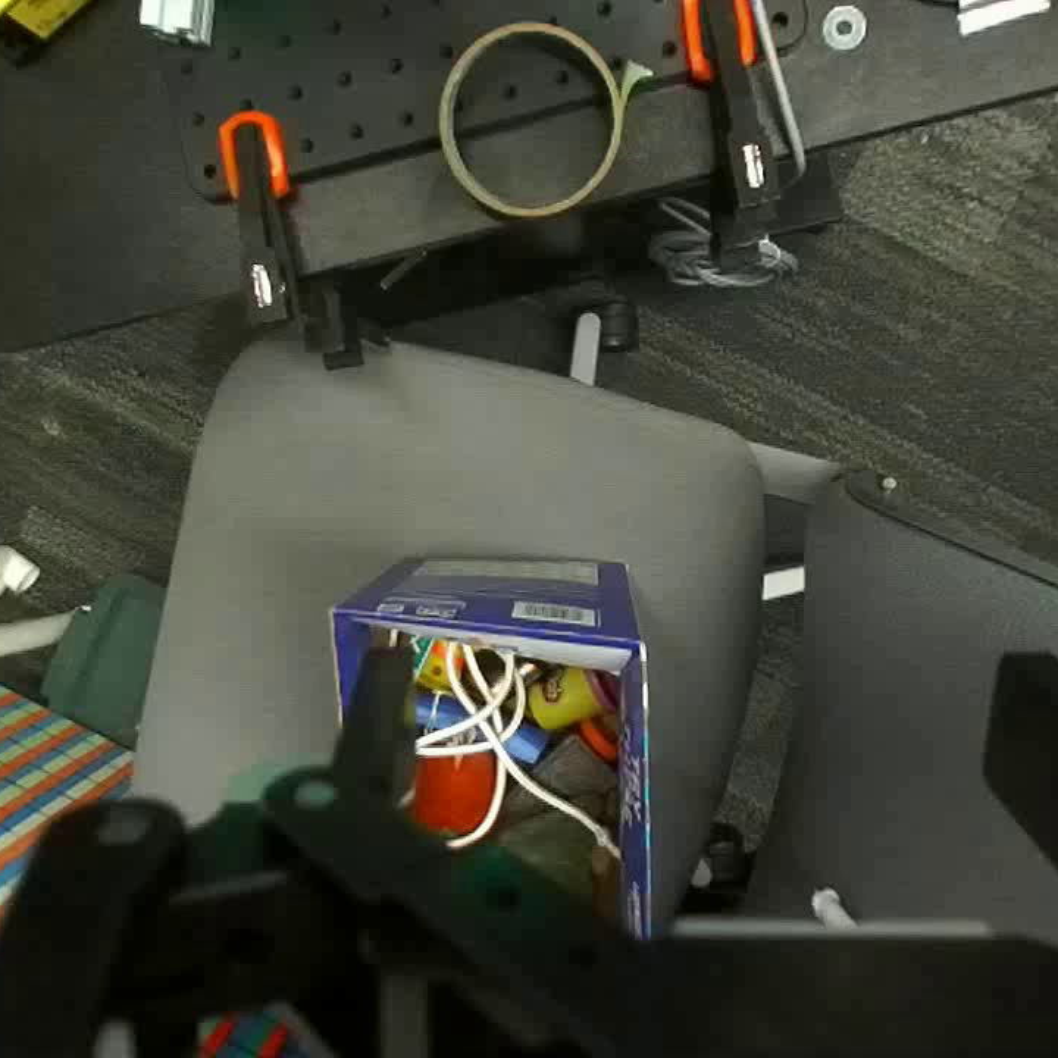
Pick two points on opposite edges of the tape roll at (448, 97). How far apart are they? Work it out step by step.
Physical size ~ 8.7 cm
Edge pixels: (445, 85), (616, 156)
Size in the image = sqrt((616 - 445)**2 + (156 - 85)**2) = 185 px
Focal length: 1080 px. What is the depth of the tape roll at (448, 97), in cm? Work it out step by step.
Depth = focal length * physical size / size in the image = 1080 * 8.7 / 185 = 50.8 cm
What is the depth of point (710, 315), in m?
1.26
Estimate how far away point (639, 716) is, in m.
0.56
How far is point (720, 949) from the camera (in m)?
0.09
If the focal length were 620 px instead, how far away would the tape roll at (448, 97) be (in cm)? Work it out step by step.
Depth = focal length * physical size / size in the image = 620 * 8.7 / 185 = 29.2 cm
